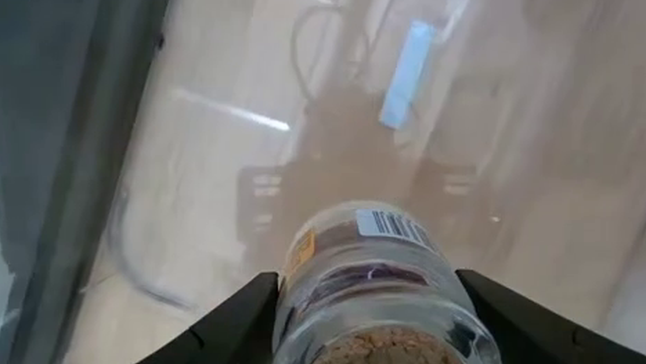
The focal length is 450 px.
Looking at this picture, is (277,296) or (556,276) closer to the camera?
(277,296)

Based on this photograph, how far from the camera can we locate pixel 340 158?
0.174m

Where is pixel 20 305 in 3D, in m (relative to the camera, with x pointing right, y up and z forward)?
(-0.119, -0.048, 0.171)

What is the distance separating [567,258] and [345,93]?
108mm

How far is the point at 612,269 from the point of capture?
173 millimetres

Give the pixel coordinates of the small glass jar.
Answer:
[376, 342]

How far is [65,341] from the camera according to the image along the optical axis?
188 millimetres

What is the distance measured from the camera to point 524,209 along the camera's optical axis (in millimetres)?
172

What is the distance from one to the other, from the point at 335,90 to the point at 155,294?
0.111m

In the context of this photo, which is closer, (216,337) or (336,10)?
(216,337)

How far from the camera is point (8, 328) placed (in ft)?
0.565

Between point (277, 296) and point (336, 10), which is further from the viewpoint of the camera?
point (336, 10)

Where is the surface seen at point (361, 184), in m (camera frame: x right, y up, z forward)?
(0.015, -0.001, 0.174)

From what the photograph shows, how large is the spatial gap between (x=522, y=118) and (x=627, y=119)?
0.039 m

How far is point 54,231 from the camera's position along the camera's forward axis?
167 millimetres

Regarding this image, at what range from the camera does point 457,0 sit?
16.6cm

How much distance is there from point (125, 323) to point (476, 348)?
163 millimetres

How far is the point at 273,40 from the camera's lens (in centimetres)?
17.0
